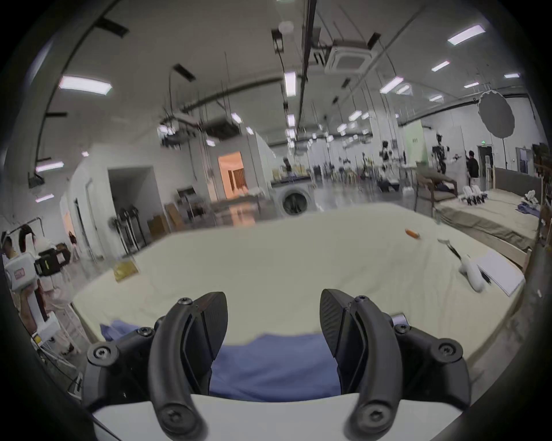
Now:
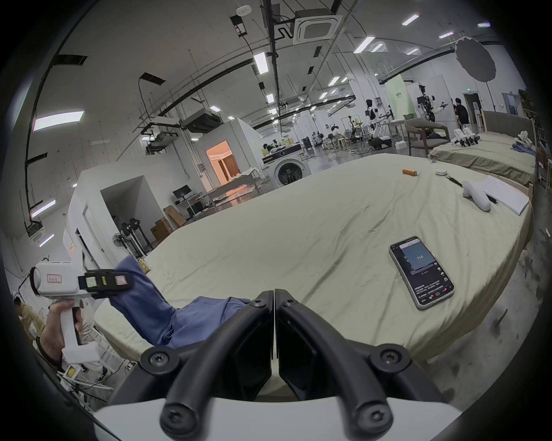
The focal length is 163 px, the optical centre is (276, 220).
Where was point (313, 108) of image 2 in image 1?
[330, 138]
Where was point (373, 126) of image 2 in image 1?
[384, 167]
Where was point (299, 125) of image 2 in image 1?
[313, 152]
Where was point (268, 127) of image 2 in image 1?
[283, 148]
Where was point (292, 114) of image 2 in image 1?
[309, 140]
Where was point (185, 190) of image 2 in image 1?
[189, 191]
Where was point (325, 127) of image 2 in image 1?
[338, 160]
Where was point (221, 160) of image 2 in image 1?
[231, 171]
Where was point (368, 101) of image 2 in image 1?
[384, 142]
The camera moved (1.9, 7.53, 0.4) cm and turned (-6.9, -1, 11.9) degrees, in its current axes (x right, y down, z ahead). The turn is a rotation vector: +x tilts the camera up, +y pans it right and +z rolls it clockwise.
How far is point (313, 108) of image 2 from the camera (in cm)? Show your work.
Same point in image 1: (330, 138)
Lens distortion: too large to triangulate
Depth ~ 681.6 cm
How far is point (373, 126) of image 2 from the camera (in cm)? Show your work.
Same point in image 1: (384, 167)
Lens distortion: too large to triangulate
Depth ~ 387.6 cm
